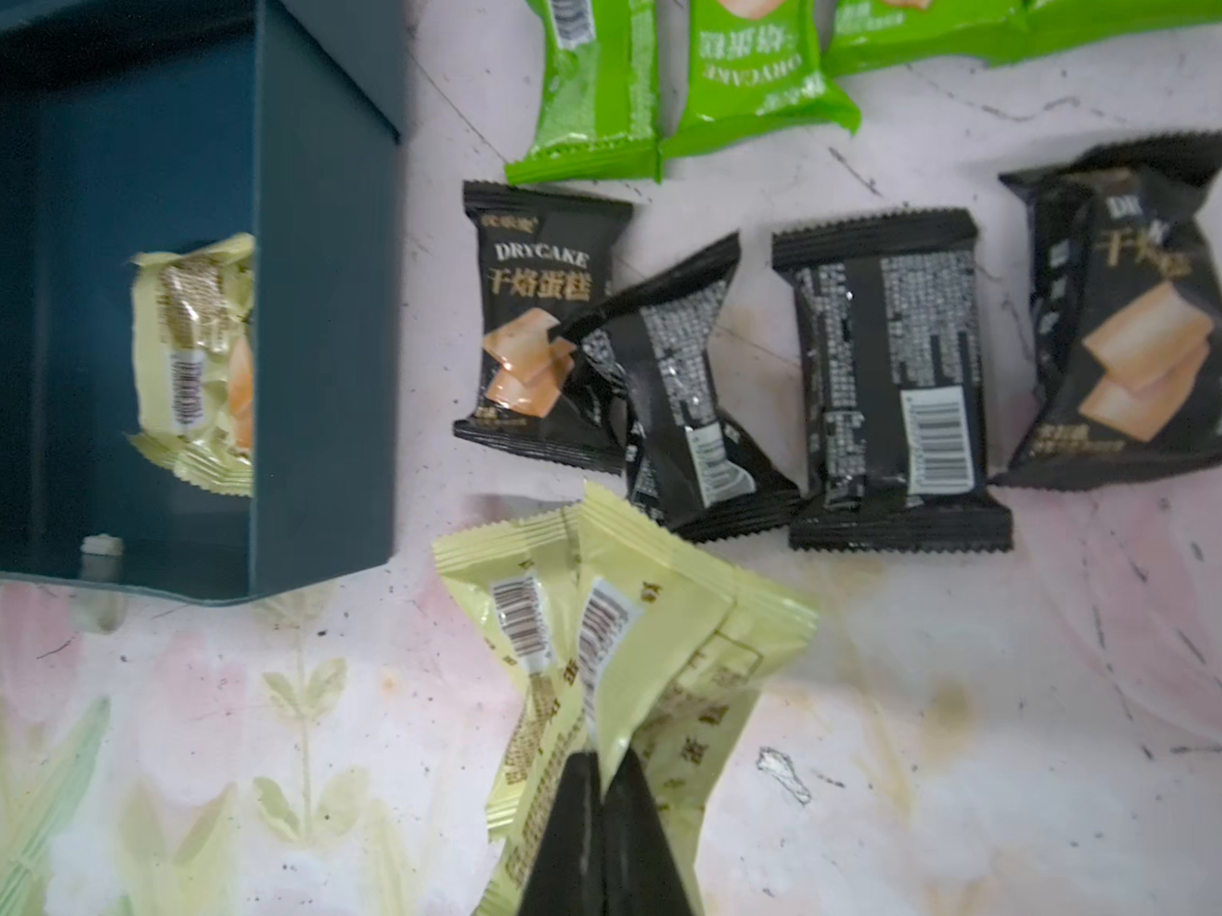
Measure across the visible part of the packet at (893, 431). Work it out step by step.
Real size ≈ 8.6 cm
Edges: (881, 216), (901, 550)
Size in the image = √((901 − 881)² + (550 − 216)²) = 335 px
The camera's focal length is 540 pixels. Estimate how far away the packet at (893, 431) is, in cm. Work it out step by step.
Depth = focal length × real size ÷ size in the image = 540 × 8.6 ÷ 335 = 13.9 cm
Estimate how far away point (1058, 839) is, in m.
0.142
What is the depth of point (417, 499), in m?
0.194
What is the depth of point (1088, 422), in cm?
12.4
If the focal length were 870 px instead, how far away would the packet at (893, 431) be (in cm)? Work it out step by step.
Depth = focal length × real size ÷ size in the image = 870 × 8.6 ÷ 335 = 22.3 cm
